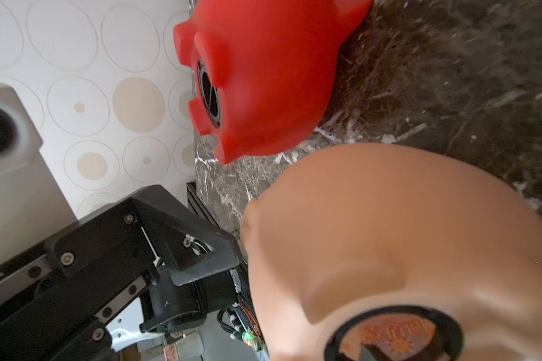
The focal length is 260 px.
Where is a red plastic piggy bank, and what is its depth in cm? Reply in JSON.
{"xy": [267, 30], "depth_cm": 14.0}
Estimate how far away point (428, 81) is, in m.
0.144
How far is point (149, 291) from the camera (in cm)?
38.2
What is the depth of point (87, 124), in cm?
53.1
